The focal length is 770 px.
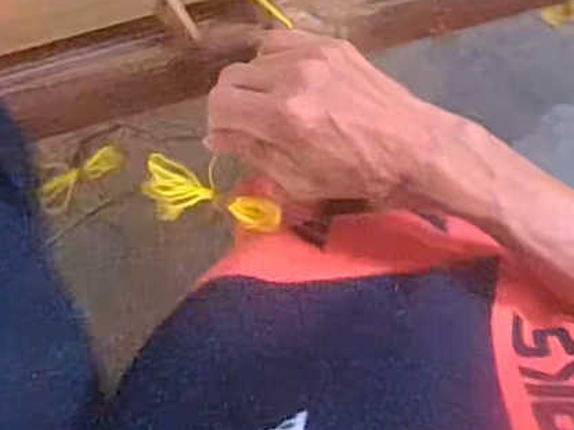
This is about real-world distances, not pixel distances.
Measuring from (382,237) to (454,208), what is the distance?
0.225 feet

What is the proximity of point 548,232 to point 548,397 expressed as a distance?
8.7 cm

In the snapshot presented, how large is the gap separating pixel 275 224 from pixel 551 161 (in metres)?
0.956

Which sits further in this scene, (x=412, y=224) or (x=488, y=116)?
(x=488, y=116)

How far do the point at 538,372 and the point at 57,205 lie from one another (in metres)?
0.467

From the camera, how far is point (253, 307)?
360mm

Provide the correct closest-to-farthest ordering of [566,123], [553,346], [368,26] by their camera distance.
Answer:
[553,346]
[368,26]
[566,123]

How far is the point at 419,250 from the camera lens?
1.338 ft

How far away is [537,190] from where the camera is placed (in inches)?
14.14

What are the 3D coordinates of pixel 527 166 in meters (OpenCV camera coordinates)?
(0.117, -0.024, 0.365)

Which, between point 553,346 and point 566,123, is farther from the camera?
point 566,123

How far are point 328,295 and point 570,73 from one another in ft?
3.228

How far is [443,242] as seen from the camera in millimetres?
411

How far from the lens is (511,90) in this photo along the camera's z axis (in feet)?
4.041

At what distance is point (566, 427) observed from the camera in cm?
27.4

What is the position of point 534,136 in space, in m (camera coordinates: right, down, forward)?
(0.415, -0.132, 1.252)

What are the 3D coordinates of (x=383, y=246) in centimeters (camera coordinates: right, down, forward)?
(5.3, 1.7, 41.3)

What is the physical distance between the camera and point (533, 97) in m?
1.232

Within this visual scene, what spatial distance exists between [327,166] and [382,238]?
0.080 meters

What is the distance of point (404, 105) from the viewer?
369mm

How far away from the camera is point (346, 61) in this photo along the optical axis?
1.205 ft

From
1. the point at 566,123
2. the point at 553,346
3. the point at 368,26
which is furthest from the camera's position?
the point at 566,123
